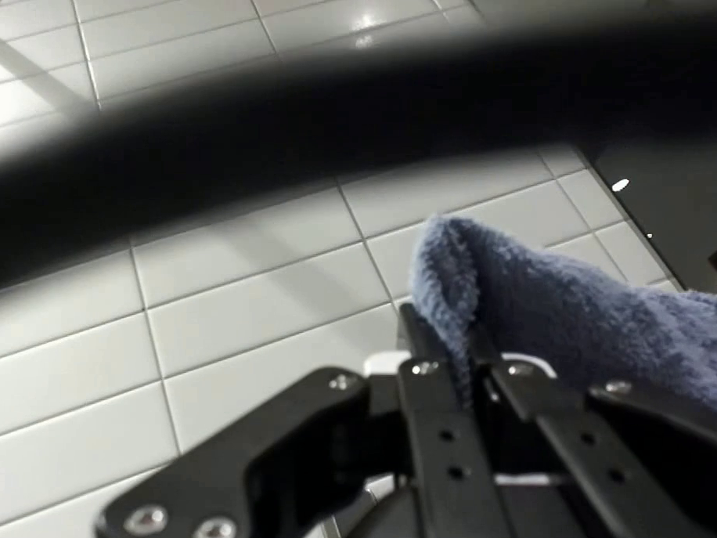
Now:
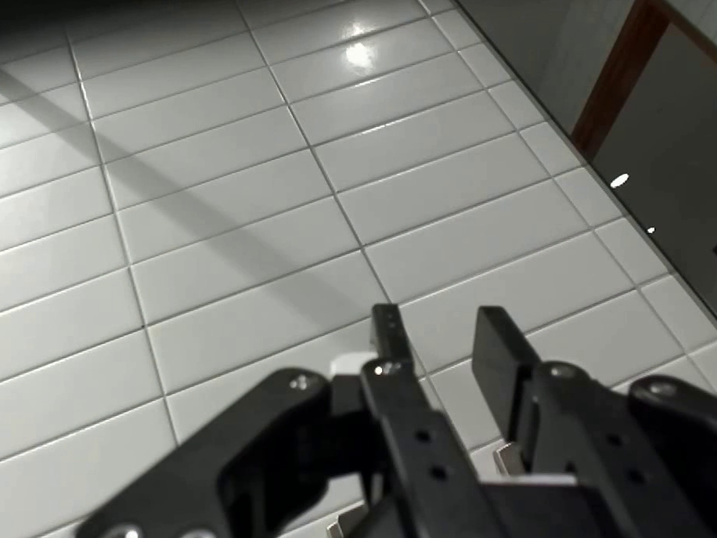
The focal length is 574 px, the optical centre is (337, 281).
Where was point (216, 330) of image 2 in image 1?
[216, 316]
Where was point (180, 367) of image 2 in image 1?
[179, 352]
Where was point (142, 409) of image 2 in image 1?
[139, 392]
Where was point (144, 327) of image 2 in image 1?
[144, 310]
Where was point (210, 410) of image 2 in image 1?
[207, 395]
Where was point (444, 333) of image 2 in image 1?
hidden
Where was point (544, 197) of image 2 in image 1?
[547, 198]
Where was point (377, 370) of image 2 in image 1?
on the gripper
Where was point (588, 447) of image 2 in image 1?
on the gripper
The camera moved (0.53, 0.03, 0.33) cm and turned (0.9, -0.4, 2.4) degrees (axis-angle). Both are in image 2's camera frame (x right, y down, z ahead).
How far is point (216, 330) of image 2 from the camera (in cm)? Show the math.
Same point in image 1: (216, 316)
Lens distortion: small
Without the rotation = (216, 316) rotated by (-0.9, 0.4, -2.4) degrees = (222, 330)
Shift in x = 222 - 216 = 6 px, too small to triangulate
Depth by eye: about 56.9 cm
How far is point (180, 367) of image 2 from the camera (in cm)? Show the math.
Same point in image 1: (179, 352)
Lens distortion: small
Without the rotation = (179, 352) rotated by (-0.9, 0.4, -2.4) degrees = (186, 368)
Shift in x = 186 - 180 = 6 px, too small to triangulate
Depth by eye: about 55.2 cm
